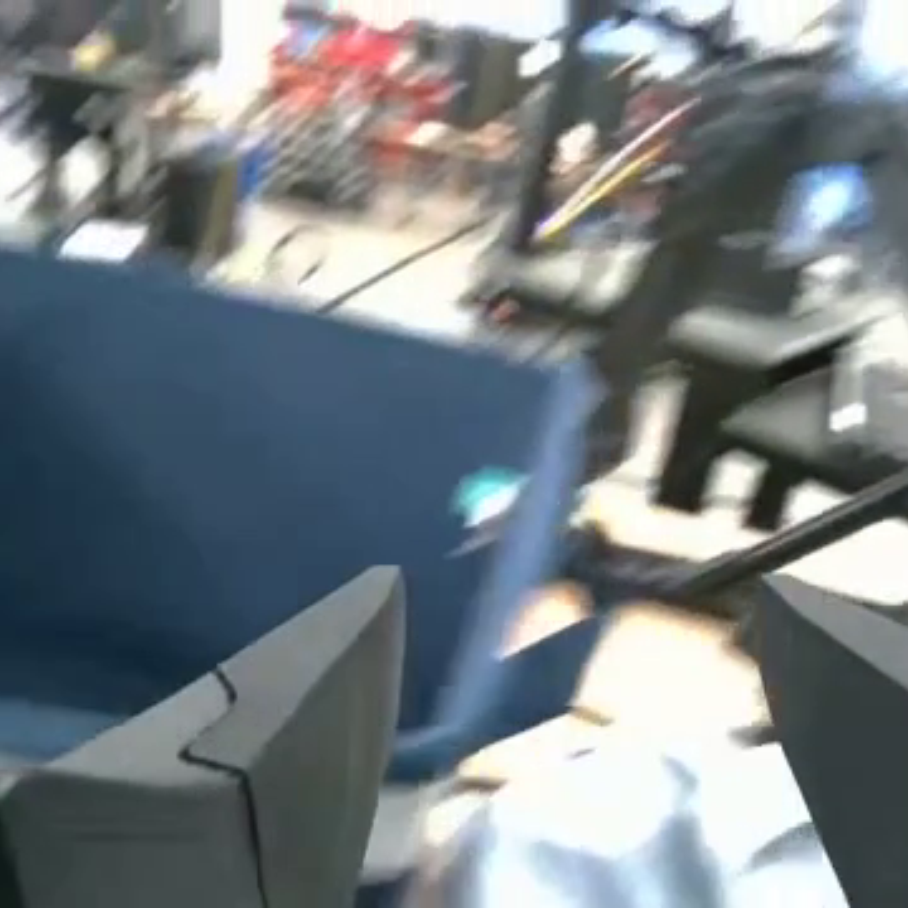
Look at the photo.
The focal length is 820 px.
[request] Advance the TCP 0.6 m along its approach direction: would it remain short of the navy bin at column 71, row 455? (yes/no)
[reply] No.
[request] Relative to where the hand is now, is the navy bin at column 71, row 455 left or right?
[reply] left
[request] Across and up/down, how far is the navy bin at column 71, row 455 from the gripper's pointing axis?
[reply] Left: 0.242 m, then down: 0.088 m.
